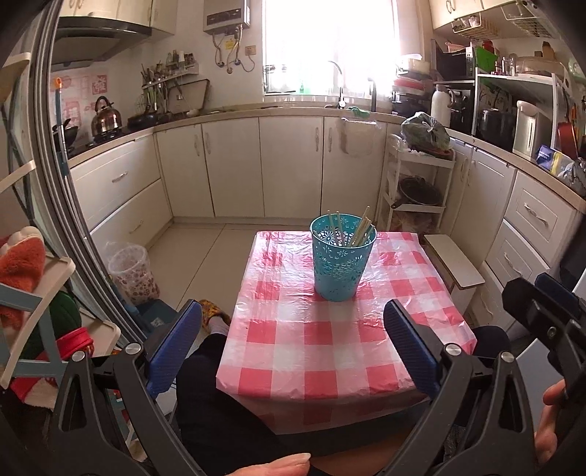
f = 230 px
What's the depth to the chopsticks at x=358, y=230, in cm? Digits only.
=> 47.3
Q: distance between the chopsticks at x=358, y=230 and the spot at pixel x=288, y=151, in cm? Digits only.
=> 95.2
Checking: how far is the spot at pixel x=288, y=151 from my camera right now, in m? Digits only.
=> 1.271
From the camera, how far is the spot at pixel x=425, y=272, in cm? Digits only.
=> 54.7
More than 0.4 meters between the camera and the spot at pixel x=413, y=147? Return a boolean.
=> True
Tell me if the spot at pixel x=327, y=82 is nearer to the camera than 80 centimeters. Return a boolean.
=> False
